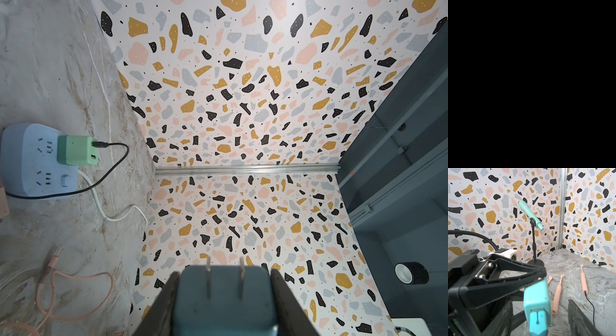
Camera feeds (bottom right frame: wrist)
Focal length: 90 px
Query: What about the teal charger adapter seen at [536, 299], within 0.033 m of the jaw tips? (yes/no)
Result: Yes
